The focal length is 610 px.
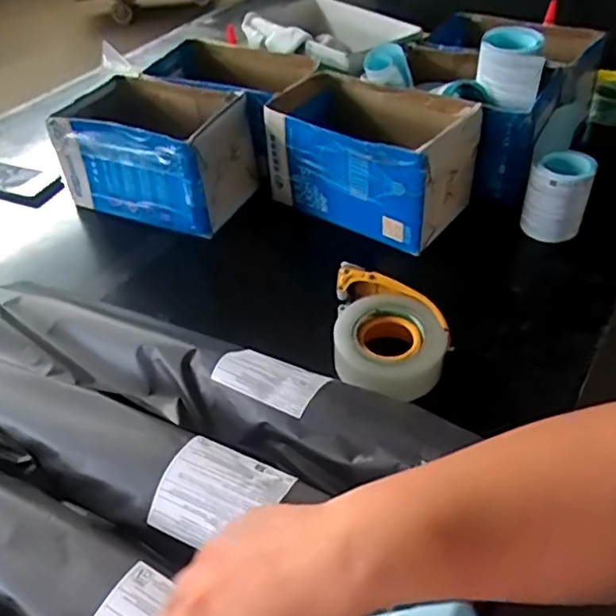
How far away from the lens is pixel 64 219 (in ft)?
3.41

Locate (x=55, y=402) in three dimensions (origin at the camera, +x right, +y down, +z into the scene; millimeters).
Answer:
(-241, 90, 582)

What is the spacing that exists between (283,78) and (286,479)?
817 millimetres

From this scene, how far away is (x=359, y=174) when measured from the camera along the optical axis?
2.787ft

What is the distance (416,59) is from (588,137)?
0.40m

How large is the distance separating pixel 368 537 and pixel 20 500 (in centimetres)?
34.1

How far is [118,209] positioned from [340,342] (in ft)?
1.68

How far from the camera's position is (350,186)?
876mm

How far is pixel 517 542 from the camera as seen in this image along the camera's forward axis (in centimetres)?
30.9

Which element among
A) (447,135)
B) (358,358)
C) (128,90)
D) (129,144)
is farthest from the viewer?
(128,90)

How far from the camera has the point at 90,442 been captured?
1.819 feet

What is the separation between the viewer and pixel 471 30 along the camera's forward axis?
123.8 cm

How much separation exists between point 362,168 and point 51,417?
1.675 ft

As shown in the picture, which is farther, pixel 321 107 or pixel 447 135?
pixel 321 107

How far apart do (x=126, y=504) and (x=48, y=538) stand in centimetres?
6.6

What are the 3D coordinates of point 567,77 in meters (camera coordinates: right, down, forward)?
(0.429, -0.382, 1.005)

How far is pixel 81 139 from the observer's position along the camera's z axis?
3.035 feet

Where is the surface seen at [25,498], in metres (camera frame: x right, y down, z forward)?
(-0.238, 0.160, 0.510)

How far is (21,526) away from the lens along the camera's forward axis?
487mm

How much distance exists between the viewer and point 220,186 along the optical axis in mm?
939

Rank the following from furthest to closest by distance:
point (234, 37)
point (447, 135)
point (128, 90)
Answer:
point (234, 37), point (128, 90), point (447, 135)

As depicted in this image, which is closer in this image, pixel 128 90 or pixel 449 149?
pixel 449 149

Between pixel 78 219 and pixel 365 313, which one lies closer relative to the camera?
pixel 365 313
